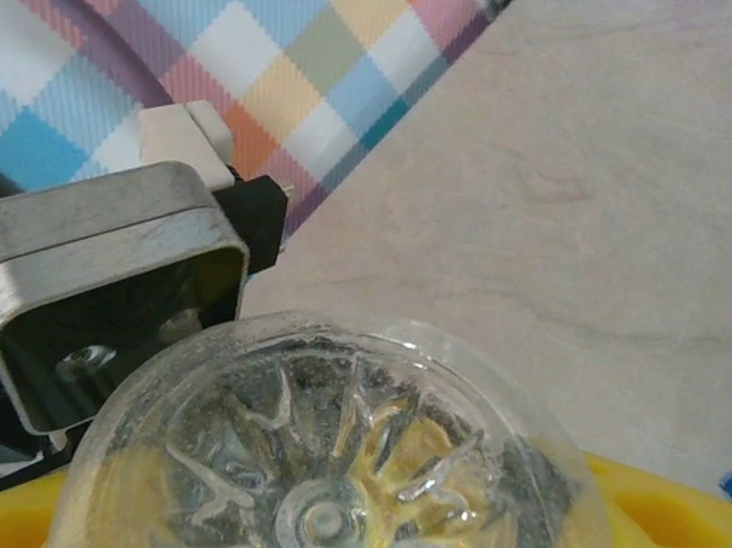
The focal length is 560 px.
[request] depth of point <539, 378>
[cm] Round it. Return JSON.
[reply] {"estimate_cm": 45}
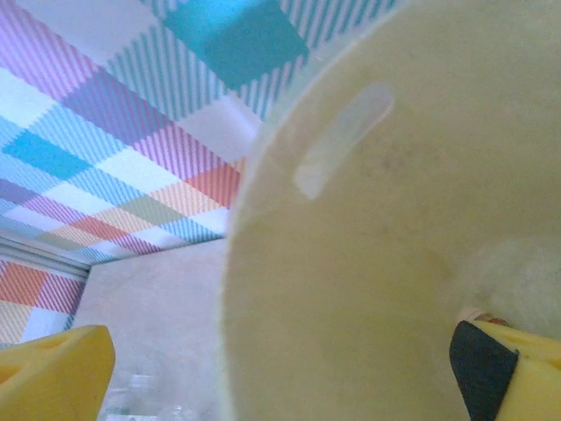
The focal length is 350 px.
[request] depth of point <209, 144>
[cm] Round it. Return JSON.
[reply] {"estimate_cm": 41}
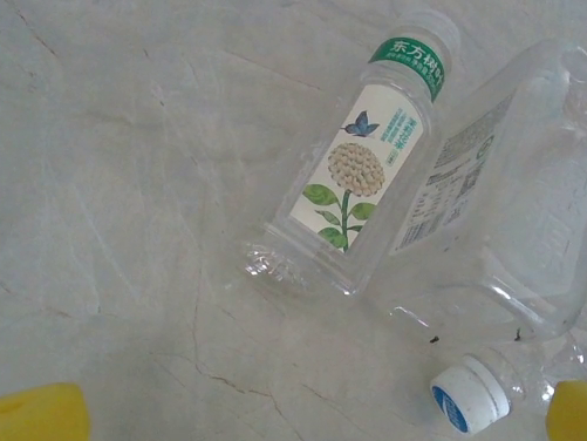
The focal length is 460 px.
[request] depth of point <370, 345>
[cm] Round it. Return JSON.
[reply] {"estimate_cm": 22}
